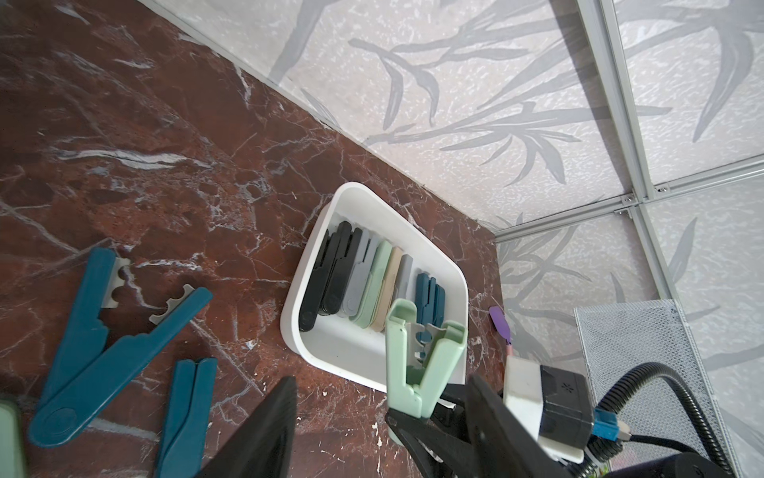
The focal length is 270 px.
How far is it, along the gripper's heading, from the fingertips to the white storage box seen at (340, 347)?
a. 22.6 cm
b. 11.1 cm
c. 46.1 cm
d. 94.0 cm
a. 22.6 cm
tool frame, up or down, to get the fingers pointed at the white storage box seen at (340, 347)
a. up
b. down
b. down
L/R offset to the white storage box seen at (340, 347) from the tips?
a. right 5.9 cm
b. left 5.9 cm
b. left 5.9 cm
